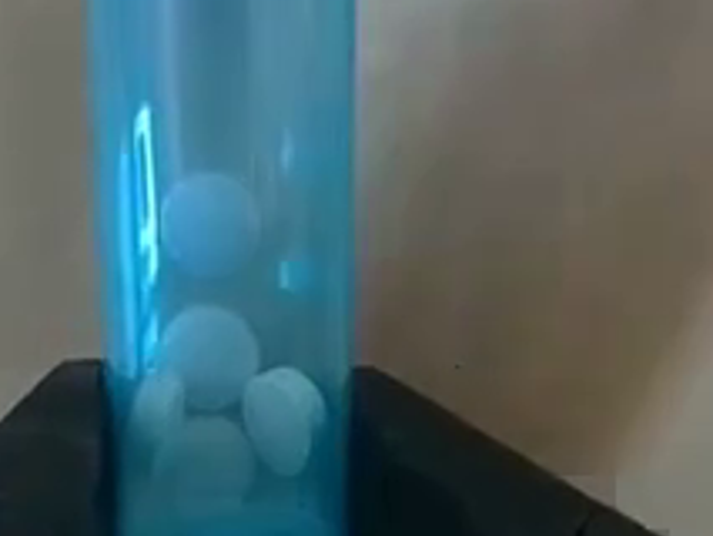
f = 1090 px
1. How far from the camera would you say the blue medicine bottle at (219, 252) is?
90 millimetres
2. Estimate how far the blue medicine bottle at (219, 252) lies from the spot at (155, 460) in the physical scene.
19 millimetres
3. Depth to the spot at (169, 340), please.
91 millimetres
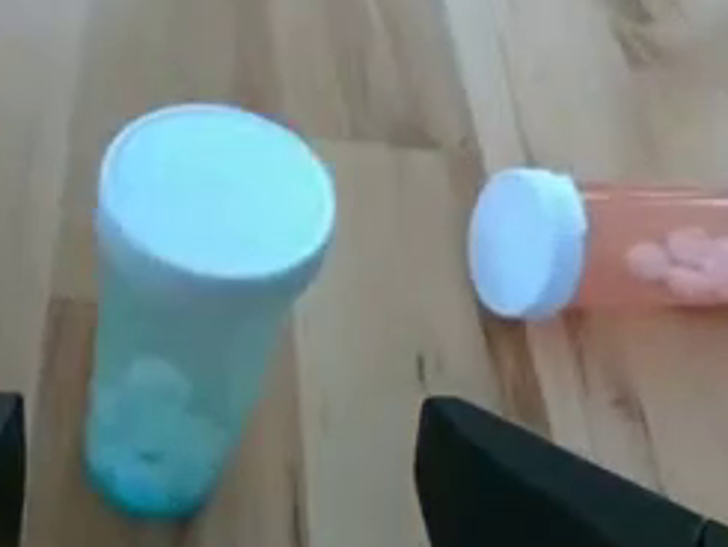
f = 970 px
4. How far from the camera would you say the pink bottle at (655, 245) is?
190 millimetres
5. Estimate how far the upright blue bottle at (191, 313) lies from the spot at (548, 224) in the physical scene.
86 millimetres
6. Depth to the upright blue bottle at (191, 313), please.
103 millimetres
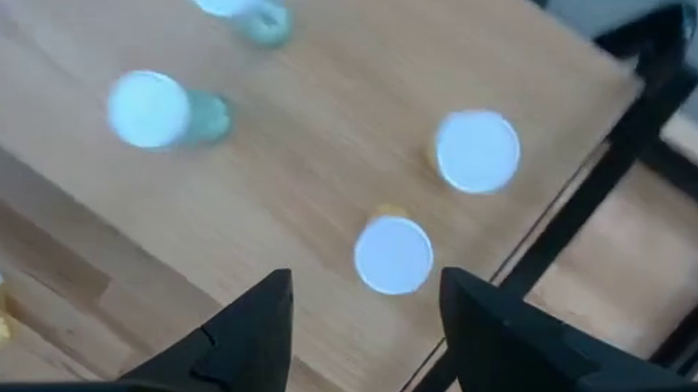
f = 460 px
7. How far from the camera would you say the yellow-bodied bottle at (395, 255) is?
152 millimetres
8. Estimate how far the yellow-bodied bottle at (395, 255) lies from the spot at (163, 146) in the physical scene.
88 millimetres
9. Depth to the spot at (205, 332), please.
71 millimetres
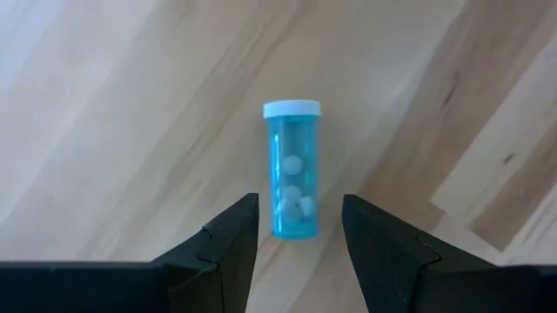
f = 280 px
10. How far from the camera would you say the blue medicine bottle at (293, 170) is?
130 millimetres
11. Estimate how far the spot at (533, 24) lies from the blue medicine bottle at (293, 170) in the physical scene.
144 millimetres
12. Depth to the spot at (544, 202), please.
142 millimetres
